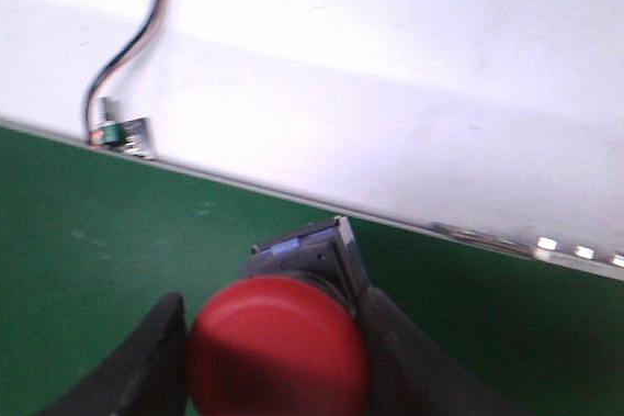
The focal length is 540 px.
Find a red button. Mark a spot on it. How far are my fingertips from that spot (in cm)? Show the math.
Where the fingertips would meet: pixel (283, 335), depth ≈ 11.7 cm
Red button: pixel (279, 356), depth ≈ 9.7 cm
Ahead = object depth − fingertip depth = 9.7 − 11.7 = -2.0 cm
Right of the fingertips ≈ -0.1 cm
Down from the fingertips ≈ -0.2 cm
Distance = √(ahead² + right² + down²) = √((-2.0)² + (-0.1)² + (-0.2)²) = 2.0 cm
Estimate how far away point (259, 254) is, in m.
0.14
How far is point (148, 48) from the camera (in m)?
0.31
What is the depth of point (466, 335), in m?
0.22
